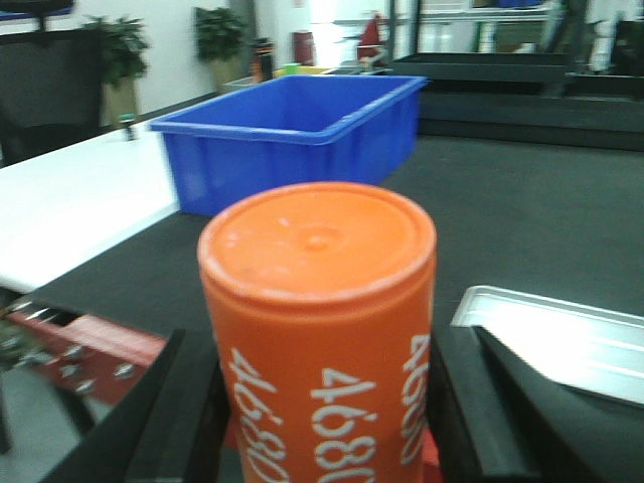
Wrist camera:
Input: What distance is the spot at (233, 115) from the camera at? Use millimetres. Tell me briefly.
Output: It's 1008 mm away.
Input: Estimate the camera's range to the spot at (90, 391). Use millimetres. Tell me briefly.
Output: Maybe 636 mm.
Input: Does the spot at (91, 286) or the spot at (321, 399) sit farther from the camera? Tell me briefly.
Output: The spot at (91, 286) sits farther back.
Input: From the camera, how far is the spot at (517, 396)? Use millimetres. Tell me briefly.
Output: Approximately 85 mm.
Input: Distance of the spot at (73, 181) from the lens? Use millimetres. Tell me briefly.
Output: It's about 1194 mm away.
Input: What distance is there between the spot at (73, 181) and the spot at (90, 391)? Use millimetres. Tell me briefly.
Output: Somewhere around 705 mm.
